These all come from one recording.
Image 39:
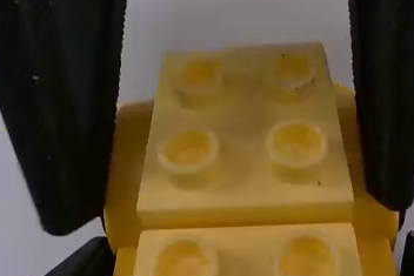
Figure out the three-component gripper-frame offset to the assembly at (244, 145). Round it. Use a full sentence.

The hand-frame displacement from the fingertips to the assembly at (244, 145) is 0 cm to the left, 3 cm up and 1 cm back.

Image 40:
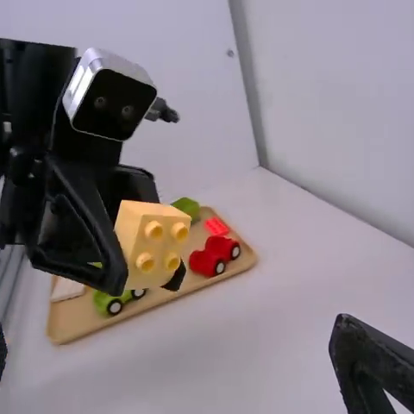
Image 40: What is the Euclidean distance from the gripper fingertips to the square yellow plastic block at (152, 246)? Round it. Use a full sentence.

From the end effector fingertips to the square yellow plastic block at (152, 246) it is 7 cm.

